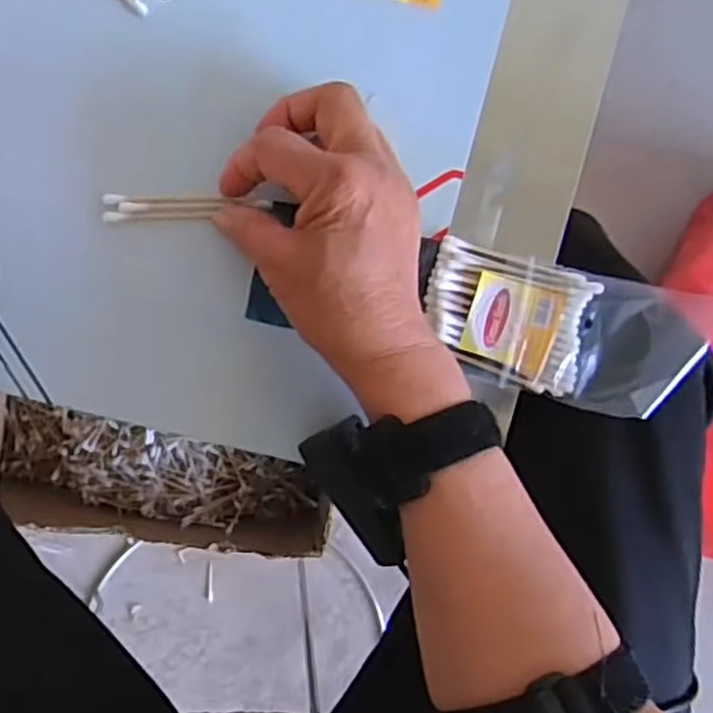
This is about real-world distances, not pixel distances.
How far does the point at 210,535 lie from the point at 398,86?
0.452 metres

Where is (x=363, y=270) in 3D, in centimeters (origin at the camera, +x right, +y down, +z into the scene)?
(0.2, -3.5, 31.5)

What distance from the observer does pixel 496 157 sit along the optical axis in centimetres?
38.4

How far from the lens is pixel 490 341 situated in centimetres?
37.6

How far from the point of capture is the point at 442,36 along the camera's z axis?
14.92 inches

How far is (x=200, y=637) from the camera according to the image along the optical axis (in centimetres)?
83.5

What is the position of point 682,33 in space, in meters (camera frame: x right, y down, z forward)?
(0.366, -0.364, 0.902)

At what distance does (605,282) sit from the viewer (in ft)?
1.241

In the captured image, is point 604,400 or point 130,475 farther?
point 130,475

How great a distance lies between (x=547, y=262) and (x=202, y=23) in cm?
20.4

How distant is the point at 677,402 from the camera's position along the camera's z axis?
0.369m

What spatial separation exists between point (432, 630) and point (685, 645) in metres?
0.148

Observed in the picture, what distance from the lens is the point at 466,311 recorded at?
37.4 cm

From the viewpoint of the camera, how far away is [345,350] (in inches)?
12.42

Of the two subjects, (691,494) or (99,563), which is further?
(99,563)

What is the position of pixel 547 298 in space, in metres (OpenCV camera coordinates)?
(0.092, -0.027, 0.376)

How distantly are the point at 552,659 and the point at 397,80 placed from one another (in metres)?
0.272

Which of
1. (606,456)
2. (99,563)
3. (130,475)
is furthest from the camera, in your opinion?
(99,563)

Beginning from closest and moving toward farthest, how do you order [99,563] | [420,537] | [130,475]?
[420,537], [130,475], [99,563]

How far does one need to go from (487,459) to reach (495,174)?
0.499ft

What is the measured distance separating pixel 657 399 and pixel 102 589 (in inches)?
25.91

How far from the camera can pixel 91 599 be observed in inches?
31.76

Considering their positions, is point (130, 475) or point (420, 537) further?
point (130, 475)
